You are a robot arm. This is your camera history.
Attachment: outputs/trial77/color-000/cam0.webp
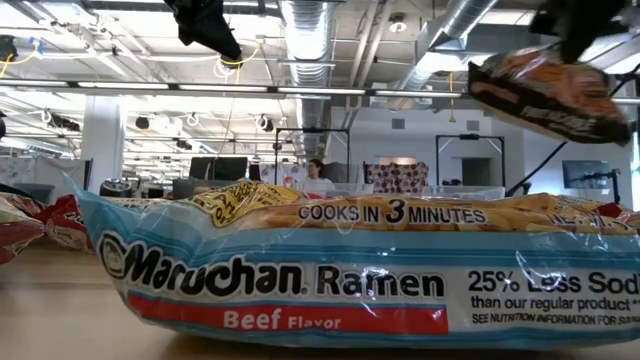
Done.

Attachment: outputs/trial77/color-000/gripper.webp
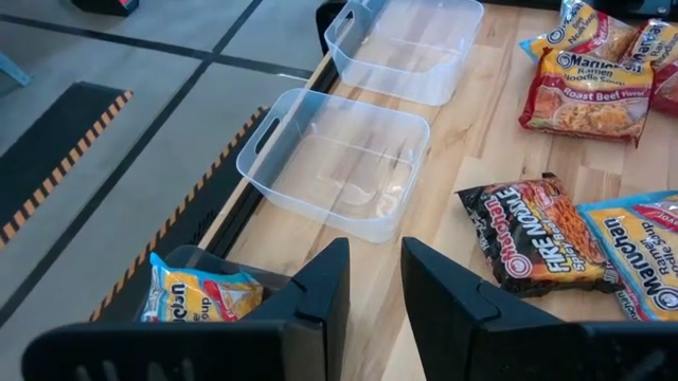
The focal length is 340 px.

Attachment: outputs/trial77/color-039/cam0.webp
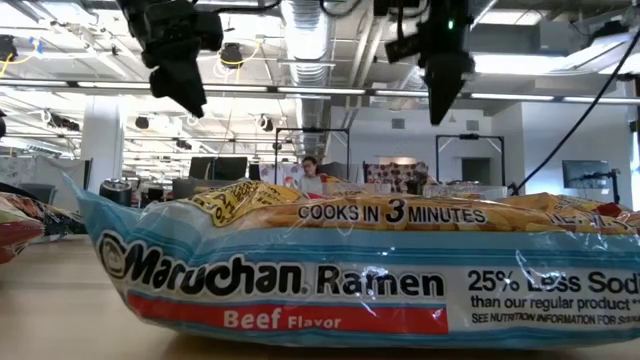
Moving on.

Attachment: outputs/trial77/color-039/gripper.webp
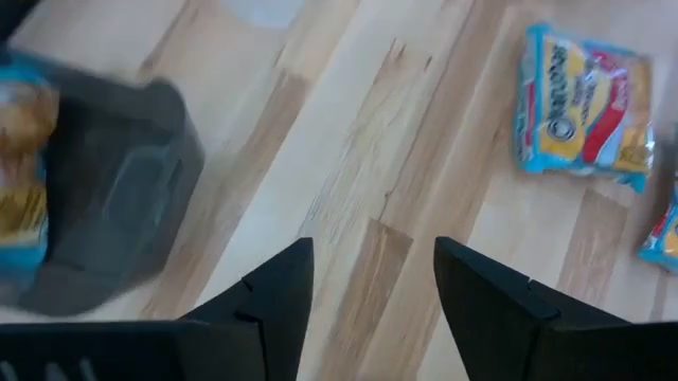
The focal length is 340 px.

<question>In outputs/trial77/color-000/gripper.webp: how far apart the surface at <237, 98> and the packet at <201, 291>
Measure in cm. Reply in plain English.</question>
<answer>About 165.4 cm.</answer>
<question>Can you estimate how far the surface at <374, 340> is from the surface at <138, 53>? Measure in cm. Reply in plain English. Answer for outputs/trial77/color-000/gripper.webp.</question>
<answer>The distance is about 251.8 cm.</answer>
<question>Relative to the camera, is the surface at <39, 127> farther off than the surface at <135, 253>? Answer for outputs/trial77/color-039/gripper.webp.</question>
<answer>yep</answer>
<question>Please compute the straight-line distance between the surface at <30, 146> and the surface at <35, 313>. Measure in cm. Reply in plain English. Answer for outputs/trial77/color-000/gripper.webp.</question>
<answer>I'd say 103.2 cm.</answer>
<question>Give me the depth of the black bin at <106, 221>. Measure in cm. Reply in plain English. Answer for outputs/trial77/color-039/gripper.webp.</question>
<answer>It's 25.5 cm away.</answer>
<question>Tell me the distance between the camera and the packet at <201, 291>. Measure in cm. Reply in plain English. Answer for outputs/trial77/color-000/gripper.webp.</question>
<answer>The camera is 32.7 cm from the packet at <201, 291>.</answer>
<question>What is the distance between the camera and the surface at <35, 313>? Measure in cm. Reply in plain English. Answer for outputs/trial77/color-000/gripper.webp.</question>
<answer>Depth: 135.8 cm.</answer>
